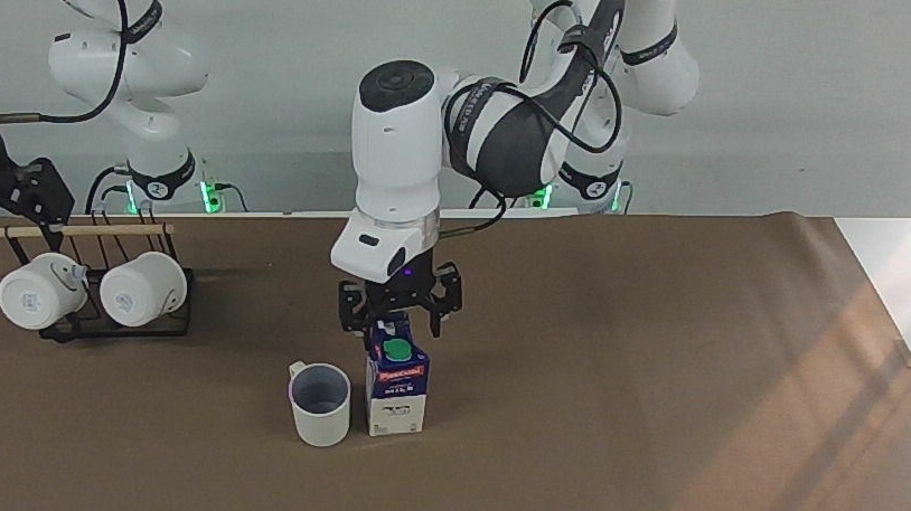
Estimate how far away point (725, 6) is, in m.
1.603
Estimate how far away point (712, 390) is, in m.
1.039
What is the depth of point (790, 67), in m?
1.739
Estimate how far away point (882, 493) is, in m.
0.953
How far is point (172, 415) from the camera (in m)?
1.000
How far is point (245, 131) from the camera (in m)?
1.823
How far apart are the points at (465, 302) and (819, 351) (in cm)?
56.6
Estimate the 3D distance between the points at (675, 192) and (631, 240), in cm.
98.5
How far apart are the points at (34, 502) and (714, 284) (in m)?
1.106
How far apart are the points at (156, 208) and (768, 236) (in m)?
1.135
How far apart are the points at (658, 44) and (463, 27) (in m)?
0.683
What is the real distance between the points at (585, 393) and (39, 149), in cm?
158.0
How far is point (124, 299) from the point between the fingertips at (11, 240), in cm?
26.5
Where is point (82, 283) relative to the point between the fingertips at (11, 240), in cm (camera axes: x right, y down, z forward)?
-5.1, 1.6, 28.2
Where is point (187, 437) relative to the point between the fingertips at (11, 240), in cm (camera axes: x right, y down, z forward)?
9.9, 23.6, 28.1
